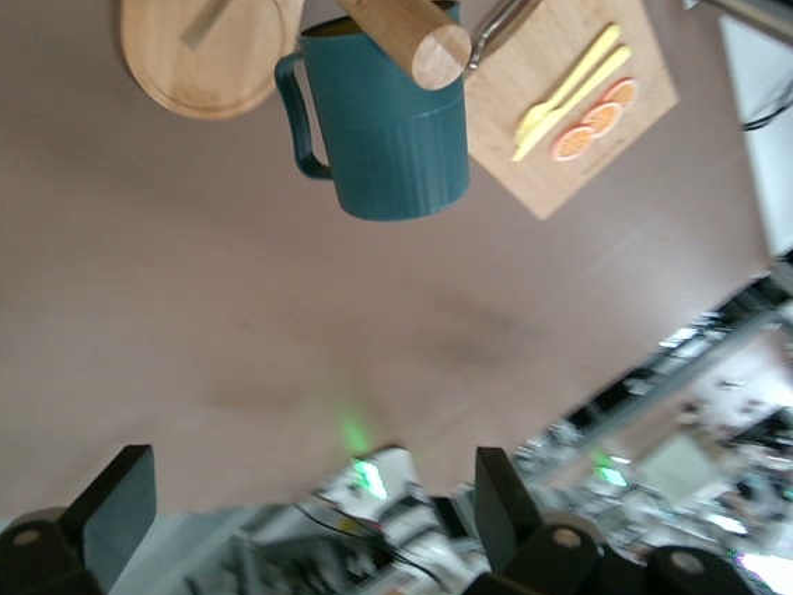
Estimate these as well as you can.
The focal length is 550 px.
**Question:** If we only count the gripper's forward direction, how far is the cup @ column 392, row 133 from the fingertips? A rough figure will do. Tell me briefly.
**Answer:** Close to 4in.

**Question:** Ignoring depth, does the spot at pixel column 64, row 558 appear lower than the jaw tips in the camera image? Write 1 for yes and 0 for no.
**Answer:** 1.

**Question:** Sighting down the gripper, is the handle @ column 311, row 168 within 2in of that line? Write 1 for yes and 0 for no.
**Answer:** 0

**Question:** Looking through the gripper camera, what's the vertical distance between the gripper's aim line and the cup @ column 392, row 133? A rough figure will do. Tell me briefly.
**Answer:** A correction of 5in up.

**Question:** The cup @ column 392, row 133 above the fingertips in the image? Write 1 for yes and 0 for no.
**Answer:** 1.

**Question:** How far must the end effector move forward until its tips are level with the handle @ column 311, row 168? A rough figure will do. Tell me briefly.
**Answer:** 7in forward.

